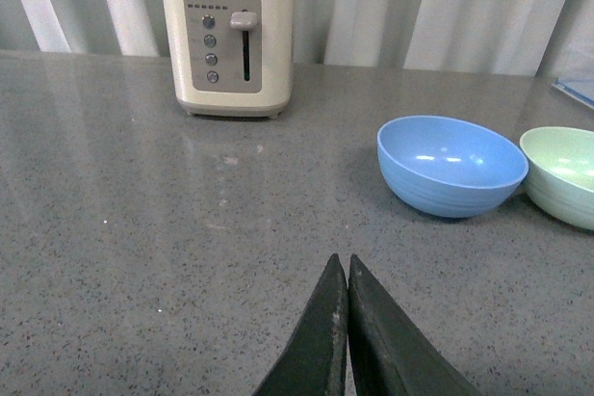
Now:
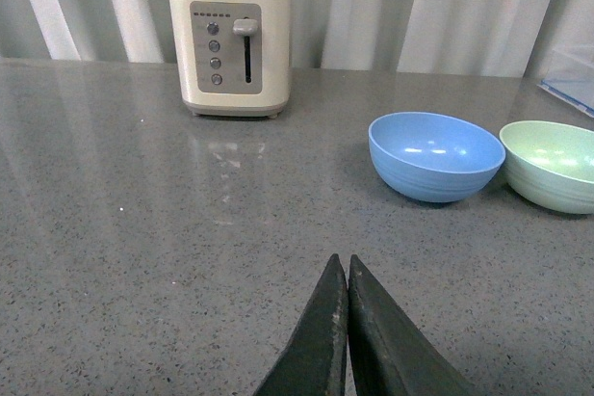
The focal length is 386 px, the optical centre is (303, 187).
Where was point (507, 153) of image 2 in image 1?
[530, 165]
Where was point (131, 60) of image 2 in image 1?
[124, 53]
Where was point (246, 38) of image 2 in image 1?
[245, 32]
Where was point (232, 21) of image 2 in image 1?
[229, 14]
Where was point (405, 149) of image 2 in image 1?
[416, 157]
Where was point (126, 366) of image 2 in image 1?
out of view
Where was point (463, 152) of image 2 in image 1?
[480, 161]
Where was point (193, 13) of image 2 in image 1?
[187, 5]
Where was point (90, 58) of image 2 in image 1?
[81, 50]
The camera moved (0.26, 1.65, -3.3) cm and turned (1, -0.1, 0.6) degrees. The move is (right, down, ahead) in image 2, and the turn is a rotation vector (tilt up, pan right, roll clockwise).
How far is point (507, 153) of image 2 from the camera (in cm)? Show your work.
Match in image 1: (530, 165)
Lens distortion: small
With the camera's turn undone = (530, 165) rotated by (-1, 0.1, -0.6) degrees = (530, 169)
Disparity in x = 530 − 507 = 23 px
Pixels from centre = 530 − 303 = 227 px
Depth = (focal length × move right − pixels from centre × move ahead) / disparity = (386 × 0.26 − 227 × (-3.3)) / 23 = (100.36 − (-749.1)) / 23 = 849.46 / 23 = 36.9 cm
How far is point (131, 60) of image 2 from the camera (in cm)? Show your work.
Match in image 1: (124, 53)
Lens distortion: small
With the camera's turn undone = (124, 53) rotated by (-1, 0.1, -0.6) degrees = (125, 62)
Disparity in x = 125 − 131 = -6 px, too small to triangulate
Depth ≈ 75.5 cm
